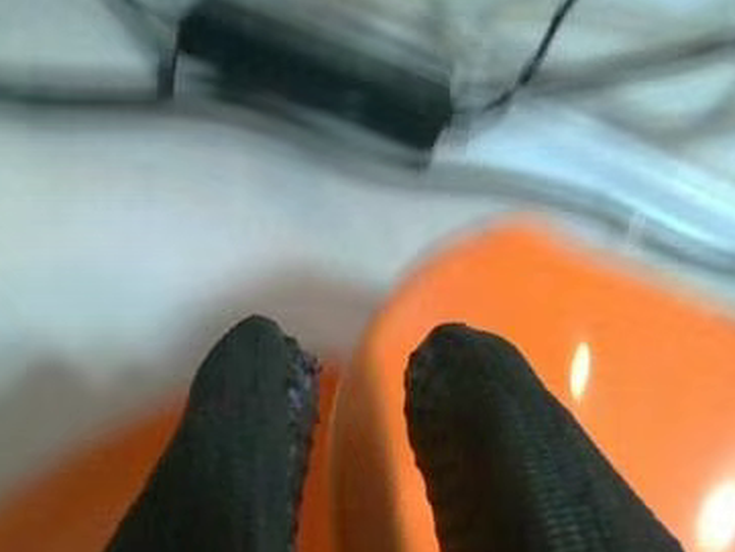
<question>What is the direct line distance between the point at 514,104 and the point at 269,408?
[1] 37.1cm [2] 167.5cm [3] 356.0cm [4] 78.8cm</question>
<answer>[1]</answer>
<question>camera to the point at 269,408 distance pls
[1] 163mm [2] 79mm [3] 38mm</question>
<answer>[2]</answer>
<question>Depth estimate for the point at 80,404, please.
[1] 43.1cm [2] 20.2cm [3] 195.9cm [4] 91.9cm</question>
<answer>[2]</answer>
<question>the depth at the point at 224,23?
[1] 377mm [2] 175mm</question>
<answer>[1]</answer>
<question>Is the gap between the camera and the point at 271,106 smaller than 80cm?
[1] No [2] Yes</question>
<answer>[2]</answer>
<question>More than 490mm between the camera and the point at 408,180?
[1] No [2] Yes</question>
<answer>[1]</answer>
